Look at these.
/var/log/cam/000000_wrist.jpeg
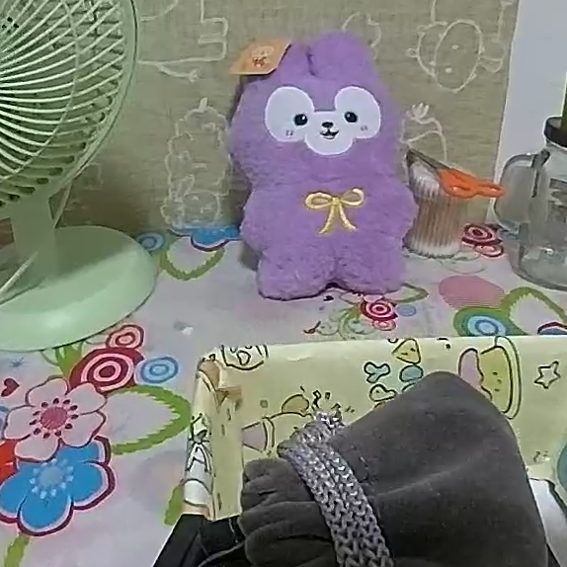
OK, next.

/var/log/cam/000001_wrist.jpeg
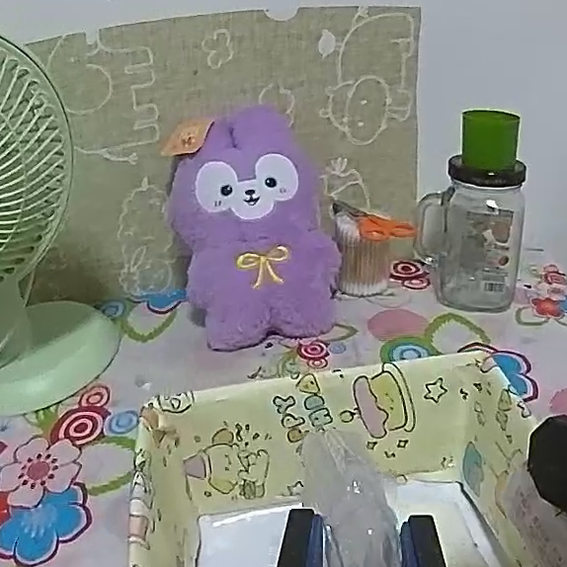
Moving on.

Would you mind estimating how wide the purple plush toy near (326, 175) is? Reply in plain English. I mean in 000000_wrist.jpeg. The physical width of the purple plush toy near (326, 175) comes out to 0.132 m.
